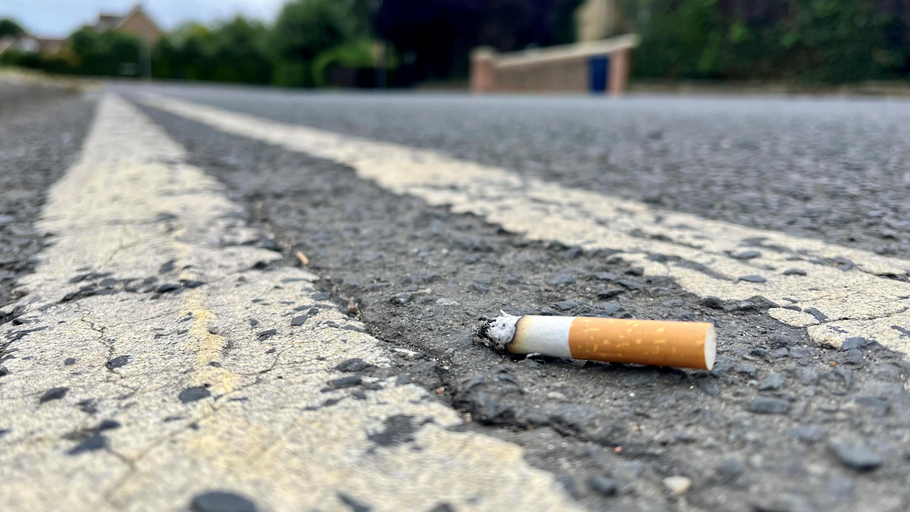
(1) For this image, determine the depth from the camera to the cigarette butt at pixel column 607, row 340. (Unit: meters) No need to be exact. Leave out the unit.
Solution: 0.13
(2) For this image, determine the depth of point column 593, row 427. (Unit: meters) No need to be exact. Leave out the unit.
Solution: 0.13
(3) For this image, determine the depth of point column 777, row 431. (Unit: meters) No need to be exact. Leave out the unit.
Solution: 0.13
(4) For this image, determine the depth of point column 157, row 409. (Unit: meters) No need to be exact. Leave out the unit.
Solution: 0.13
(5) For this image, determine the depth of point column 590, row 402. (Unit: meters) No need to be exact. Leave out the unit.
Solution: 0.13
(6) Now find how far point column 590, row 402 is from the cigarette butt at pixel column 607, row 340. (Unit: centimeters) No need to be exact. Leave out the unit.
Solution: 1
